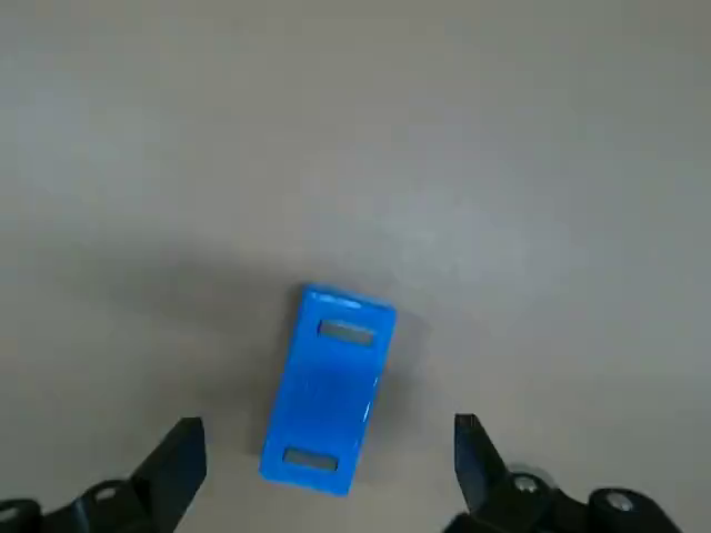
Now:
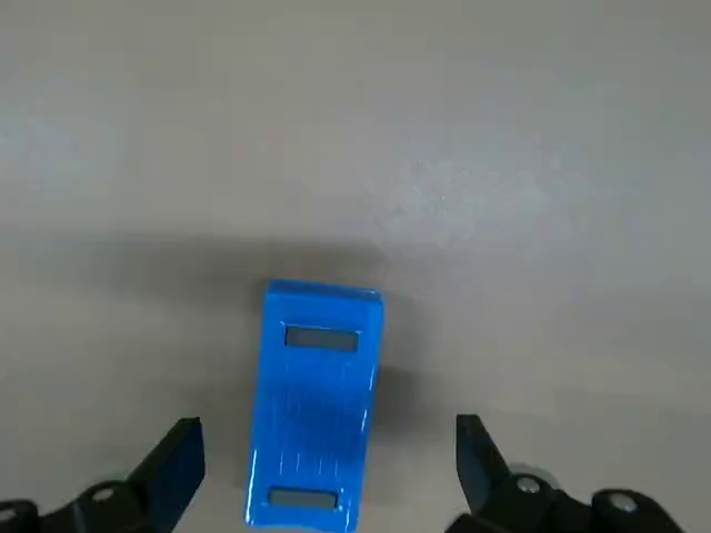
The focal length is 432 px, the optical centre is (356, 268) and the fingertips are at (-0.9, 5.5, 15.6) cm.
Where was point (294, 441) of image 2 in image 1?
[310, 414]
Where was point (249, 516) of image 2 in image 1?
[264, 472]
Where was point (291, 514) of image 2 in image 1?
[299, 473]
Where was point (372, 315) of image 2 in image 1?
[386, 321]
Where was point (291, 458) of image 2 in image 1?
[305, 427]
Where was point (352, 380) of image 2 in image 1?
[364, 370]
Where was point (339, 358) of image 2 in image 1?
[357, 352]
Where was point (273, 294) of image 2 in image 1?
[313, 293]
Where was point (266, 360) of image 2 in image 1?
[297, 346]
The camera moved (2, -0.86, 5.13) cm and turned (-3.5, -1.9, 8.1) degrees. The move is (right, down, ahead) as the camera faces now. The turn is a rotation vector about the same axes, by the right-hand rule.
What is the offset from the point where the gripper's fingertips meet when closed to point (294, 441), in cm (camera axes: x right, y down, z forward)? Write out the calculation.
Same point in image 1: (310, 414)
Lens distortion: small
With the camera's turn undone = (310, 414) rotated by (3.5, 1.9, -8.1) degrees = (344, 389)
Parallax in y = 389 - 441 = -52 px
Pixels from centre = 389 - 268 = 121 px
Depth = (focal length · move down - pixels from centre · move ahead) / parallax = (432 · (-0.86) - 121 · 5.13) / (-52) = (-371.52 - 620.73) / (-52) = -992.25 / (-52) = 19.1 cm
Right of the camera = (x - centre x) · depth / focal length = (294 - 356) · 19.1 / 432 = -2.7 cm
Down from the camera = (y - centre y) · depth / focal length = (441 - 268) · 19.1 / 432 = 7.6 cm
Offset = (right, down, depth) - fingertips = (-2.7, 7.6, 19.1) - (-0.9, 5.5, 15.6) = (-1.8, 2.1, 3.5) cm
Between the fingers? no
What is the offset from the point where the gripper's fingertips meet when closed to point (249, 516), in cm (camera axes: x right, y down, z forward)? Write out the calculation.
Same point in image 1: (264, 472)
Lens distortion: small
With the camera's turn undone = (264, 472) rotated by (3.5, 1.9, -8.1) degrees = (308, 449)
Parallax in y = 449 - 516 = -67 px
Pixels from centre = 449 - 268 = 181 px
Depth = (focal length · move down - pixels from centre · move ahead) / parallax = (432 · (-0.86) - 181 · 5.13) / (-67) = (-371.52 - 928.53) / (-67) = -1300.05 / (-67) = 19.4 cm
Right of the camera ≈ -4.9 cm
Down from the camera ≈ 11.3 cm
Offset = (right, down, depth) - fingertips = (-4.9, 11.3, 19.4) - (-0.9, 5.5, 15.6) = (-4.0, 5.8, 3.8) cm
Between the fingers? no
